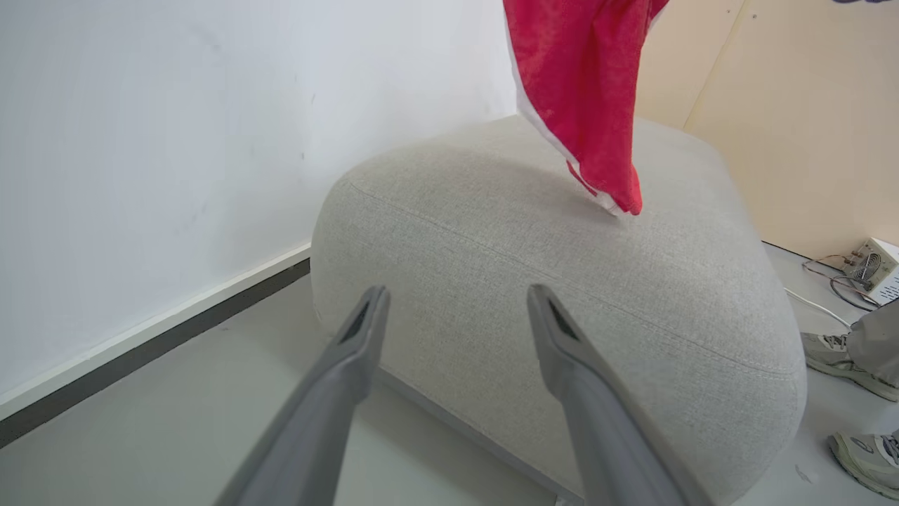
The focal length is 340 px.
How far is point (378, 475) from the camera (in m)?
0.45
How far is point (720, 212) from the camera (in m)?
0.43
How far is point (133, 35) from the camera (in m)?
0.34
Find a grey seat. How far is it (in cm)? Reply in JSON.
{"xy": [562, 280], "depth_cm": 31.5}
